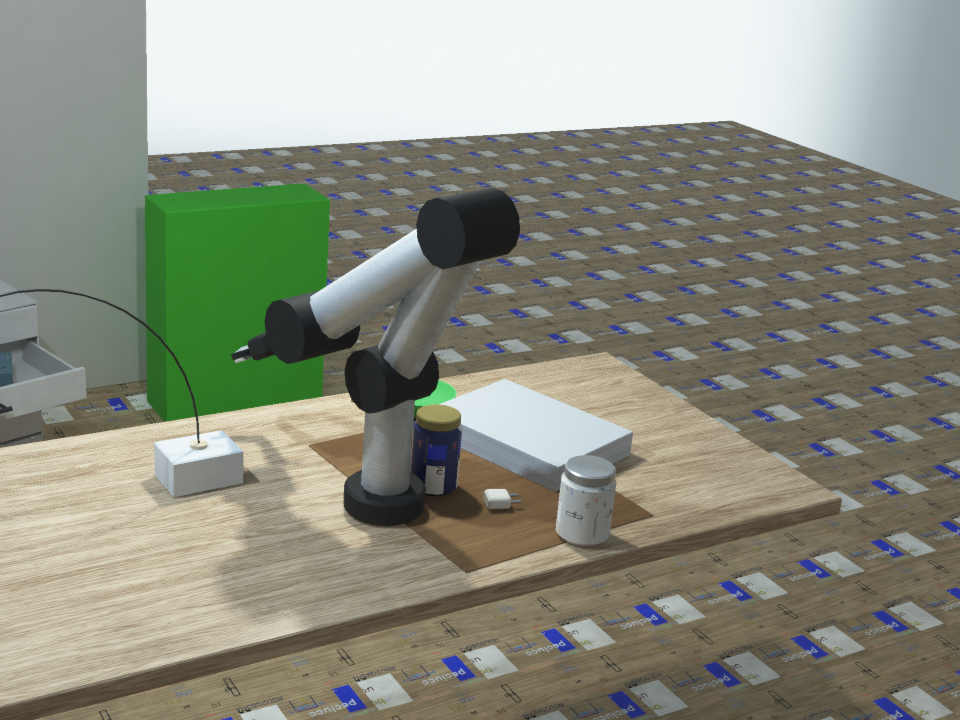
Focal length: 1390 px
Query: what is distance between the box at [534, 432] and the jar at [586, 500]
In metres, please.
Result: They're about 0.27 metres apart.
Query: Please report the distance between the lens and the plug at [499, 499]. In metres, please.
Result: 1.90 metres, roughly.
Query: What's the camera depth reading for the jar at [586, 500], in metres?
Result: About 1.80 metres from the camera.
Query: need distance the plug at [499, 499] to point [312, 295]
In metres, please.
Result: Looks like 0.38 metres.
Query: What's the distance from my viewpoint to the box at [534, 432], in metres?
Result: 2.05 metres from the camera.
